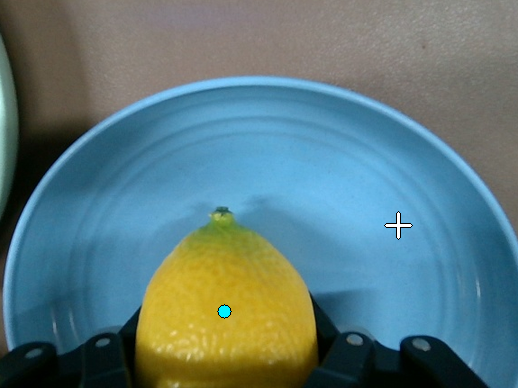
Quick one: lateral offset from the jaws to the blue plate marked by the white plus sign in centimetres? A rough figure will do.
6cm right

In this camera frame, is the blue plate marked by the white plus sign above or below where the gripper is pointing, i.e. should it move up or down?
up

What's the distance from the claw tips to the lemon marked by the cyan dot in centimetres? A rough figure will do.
7cm

